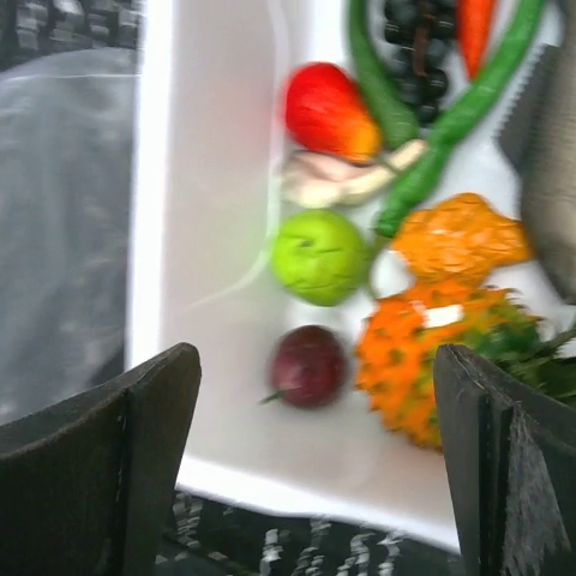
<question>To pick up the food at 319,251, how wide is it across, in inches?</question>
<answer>Measured across, the food at 319,251 comes to 2.6in.</answer>
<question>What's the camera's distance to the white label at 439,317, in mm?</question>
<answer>The white label at 439,317 sits 268mm from the camera.</answer>
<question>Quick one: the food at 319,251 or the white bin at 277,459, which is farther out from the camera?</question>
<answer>Between the white bin at 277,459 and the food at 319,251, the object deeper in the scene is the food.</answer>
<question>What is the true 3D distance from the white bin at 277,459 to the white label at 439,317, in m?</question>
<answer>Between the white bin at 277,459 and the white label at 439,317, the distance is 0.116m.</answer>
